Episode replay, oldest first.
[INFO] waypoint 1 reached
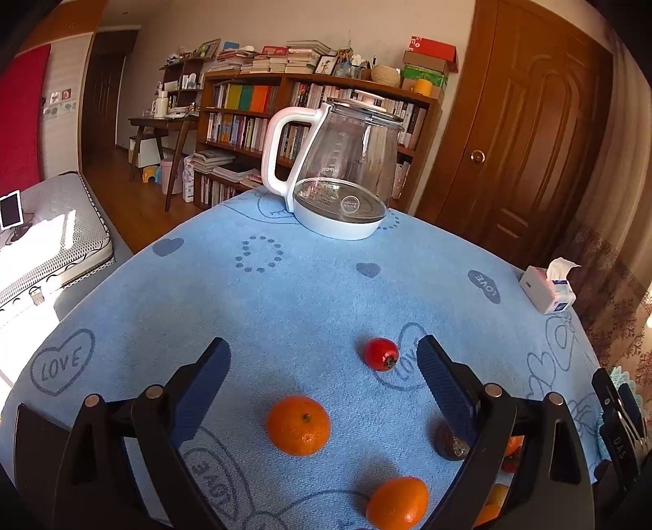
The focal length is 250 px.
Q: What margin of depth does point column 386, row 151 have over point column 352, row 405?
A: around 151 millimetres
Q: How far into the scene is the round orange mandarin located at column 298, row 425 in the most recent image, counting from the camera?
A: around 123 millimetres
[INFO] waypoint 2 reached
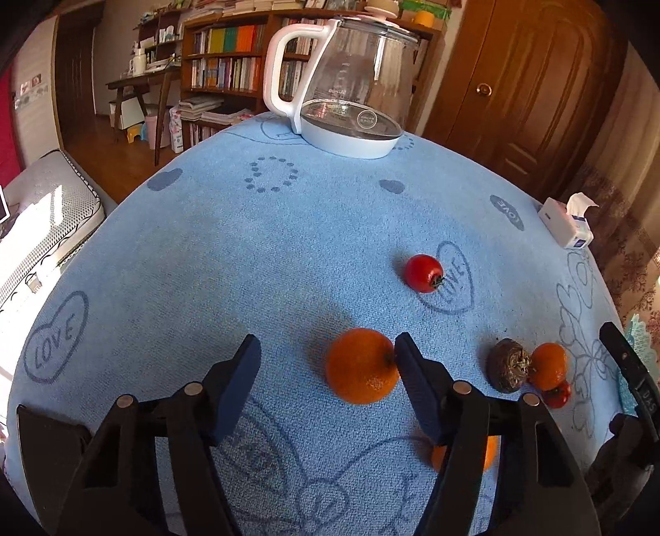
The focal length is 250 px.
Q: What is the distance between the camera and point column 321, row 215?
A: around 211 millimetres
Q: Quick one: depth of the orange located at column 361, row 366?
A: around 110 millimetres
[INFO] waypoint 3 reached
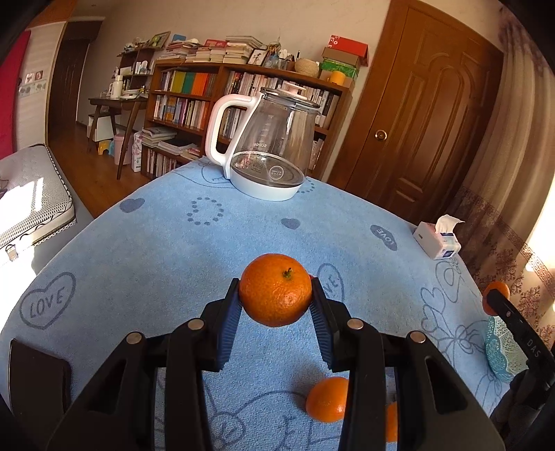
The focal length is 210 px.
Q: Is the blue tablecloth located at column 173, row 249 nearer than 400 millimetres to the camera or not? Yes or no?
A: yes
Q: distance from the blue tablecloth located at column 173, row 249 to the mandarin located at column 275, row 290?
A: around 167 millimetres
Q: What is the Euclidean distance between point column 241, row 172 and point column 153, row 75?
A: around 1828 millimetres
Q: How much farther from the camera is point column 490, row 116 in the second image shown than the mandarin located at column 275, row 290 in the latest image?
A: 764 millimetres
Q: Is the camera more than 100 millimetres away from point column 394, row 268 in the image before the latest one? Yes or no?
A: yes
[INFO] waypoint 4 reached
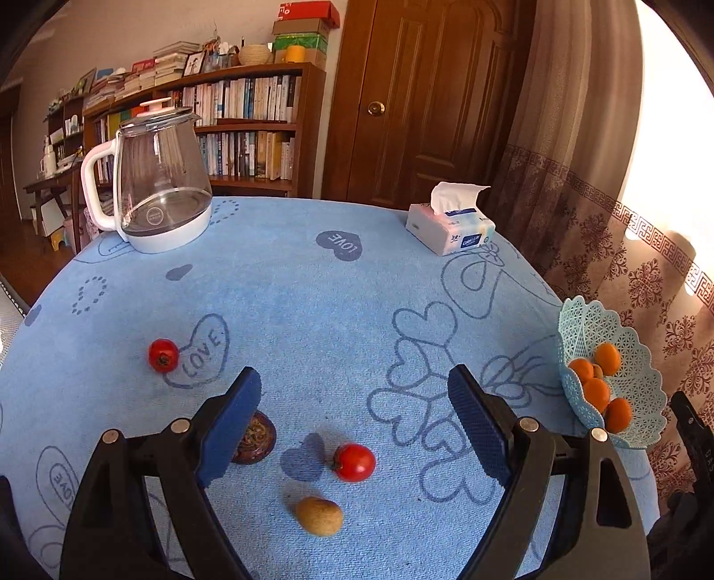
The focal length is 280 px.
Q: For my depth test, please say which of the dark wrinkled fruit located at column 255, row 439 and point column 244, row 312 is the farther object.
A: point column 244, row 312
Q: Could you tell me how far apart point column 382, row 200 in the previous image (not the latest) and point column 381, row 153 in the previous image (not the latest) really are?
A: around 303 millimetres
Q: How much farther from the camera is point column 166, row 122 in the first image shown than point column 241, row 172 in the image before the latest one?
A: 977 millimetres
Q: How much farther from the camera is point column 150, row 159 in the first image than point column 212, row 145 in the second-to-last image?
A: 1761 millimetres
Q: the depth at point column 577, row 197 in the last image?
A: around 659 millimetres
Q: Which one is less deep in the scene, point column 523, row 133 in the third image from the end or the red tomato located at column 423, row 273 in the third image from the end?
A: the red tomato located at column 423, row 273 in the third image from the end
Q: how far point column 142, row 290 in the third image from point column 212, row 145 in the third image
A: around 274 millimetres
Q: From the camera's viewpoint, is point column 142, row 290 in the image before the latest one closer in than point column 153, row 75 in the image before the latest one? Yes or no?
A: yes
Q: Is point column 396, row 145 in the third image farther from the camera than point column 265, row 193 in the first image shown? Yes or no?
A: yes
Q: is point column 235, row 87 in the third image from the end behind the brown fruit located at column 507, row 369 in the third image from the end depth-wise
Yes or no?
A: yes
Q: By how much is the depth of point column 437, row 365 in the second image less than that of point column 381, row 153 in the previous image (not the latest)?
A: 1069 millimetres
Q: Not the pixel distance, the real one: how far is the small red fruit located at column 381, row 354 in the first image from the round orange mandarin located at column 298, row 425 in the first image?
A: around 94 millimetres
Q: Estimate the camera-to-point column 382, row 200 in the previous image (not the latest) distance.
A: around 1264 millimetres
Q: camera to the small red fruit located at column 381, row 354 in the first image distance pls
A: around 192 millimetres
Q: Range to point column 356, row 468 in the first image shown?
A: around 129 millimetres
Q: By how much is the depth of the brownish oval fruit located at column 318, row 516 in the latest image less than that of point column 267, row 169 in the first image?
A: 215 millimetres
